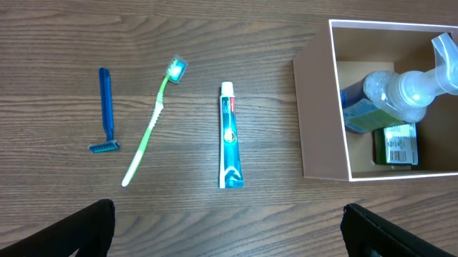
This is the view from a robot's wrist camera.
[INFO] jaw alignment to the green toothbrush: 75 mm to the left, 4 mm up.
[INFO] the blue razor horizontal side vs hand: Left.
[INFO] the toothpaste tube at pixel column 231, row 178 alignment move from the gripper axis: 3 mm to the right, 122 mm down.
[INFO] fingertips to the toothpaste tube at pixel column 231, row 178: 216 mm.
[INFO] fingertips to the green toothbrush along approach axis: 255 mm.
